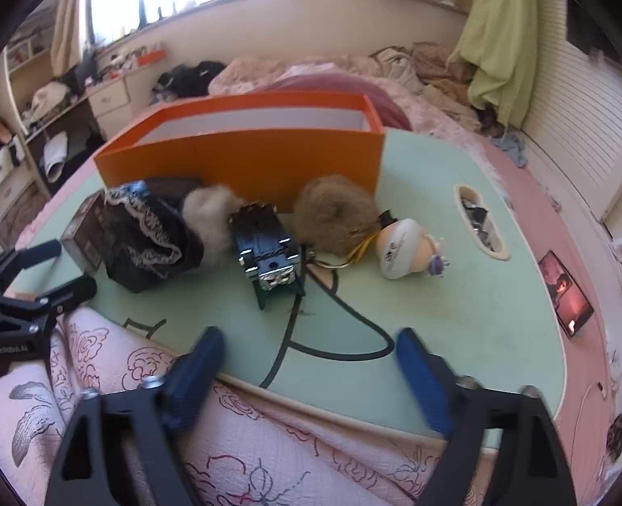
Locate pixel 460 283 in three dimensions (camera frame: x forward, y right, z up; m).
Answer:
(0.150, 0.103, -0.020)

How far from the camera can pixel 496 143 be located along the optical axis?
77.9 centimetres

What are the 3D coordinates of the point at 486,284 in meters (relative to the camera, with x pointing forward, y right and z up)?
(0.149, 0.128, -0.021)

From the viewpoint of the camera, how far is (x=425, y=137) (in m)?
0.33

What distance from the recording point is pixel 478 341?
0.398ft

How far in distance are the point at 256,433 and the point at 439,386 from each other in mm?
72

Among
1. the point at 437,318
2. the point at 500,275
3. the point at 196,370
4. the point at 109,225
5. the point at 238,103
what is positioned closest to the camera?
the point at 196,370

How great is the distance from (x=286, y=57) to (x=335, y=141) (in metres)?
1.35

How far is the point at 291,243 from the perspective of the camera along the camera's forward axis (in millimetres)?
142

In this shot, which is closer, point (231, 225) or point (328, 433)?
point (328, 433)

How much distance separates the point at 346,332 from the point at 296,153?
0.12 m

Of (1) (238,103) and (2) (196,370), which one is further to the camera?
(1) (238,103)

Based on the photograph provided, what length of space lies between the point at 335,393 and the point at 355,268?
0.260 feet

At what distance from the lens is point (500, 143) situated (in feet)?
2.49

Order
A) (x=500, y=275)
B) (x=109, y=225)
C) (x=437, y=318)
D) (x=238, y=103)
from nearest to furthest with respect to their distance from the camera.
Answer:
(x=109, y=225)
(x=437, y=318)
(x=500, y=275)
(x=238, y=103)

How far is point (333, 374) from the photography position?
0.11 metres

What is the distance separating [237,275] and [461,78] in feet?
4.08

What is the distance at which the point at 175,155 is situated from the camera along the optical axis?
157 millimetres

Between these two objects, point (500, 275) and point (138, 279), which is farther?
point (500, 275)

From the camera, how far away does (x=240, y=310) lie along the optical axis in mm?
137

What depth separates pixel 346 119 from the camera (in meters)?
0.24

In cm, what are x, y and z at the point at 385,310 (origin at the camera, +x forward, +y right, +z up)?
(13.8, 4.3, -3.3)

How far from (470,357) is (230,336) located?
139 mm
